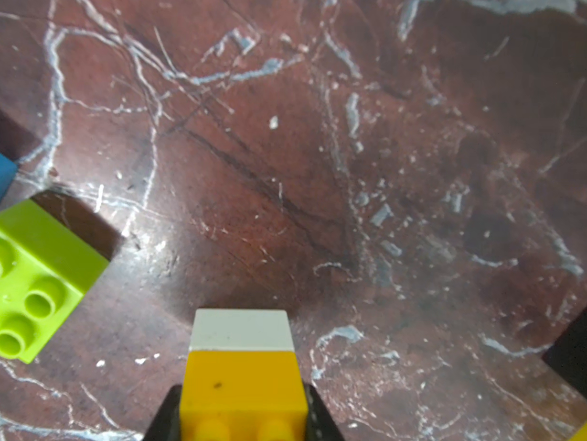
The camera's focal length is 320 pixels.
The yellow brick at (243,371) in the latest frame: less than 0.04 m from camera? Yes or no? No
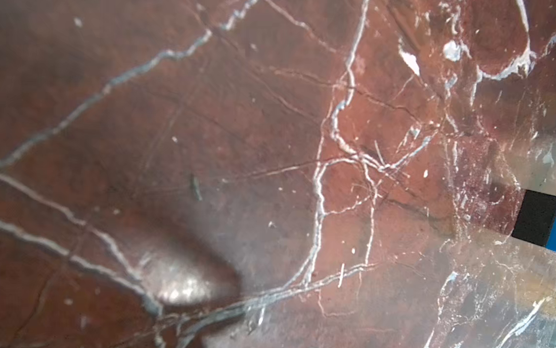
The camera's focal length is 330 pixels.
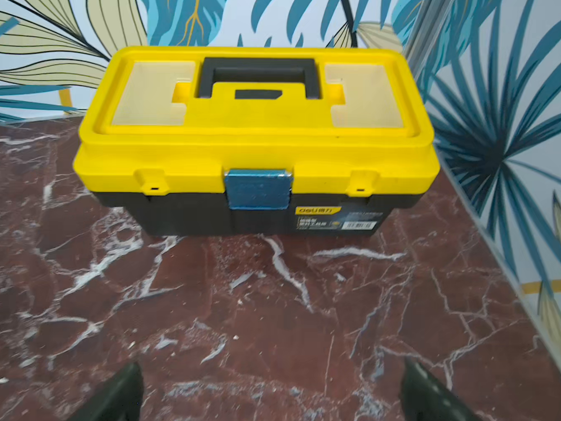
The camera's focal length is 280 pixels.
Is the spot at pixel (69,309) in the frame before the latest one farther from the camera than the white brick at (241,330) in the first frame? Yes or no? No
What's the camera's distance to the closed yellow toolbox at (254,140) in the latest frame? 0.259 m
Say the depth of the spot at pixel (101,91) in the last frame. 0.282 m
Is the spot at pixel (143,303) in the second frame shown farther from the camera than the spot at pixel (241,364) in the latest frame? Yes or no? No
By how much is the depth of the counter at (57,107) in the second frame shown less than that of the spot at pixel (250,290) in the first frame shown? 0.047 m
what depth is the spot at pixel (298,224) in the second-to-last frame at 0.109 m
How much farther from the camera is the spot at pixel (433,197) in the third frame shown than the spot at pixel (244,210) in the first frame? 0.360 m
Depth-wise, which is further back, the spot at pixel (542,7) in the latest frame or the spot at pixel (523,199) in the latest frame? The spot at pixel (523,199) in the latest frame
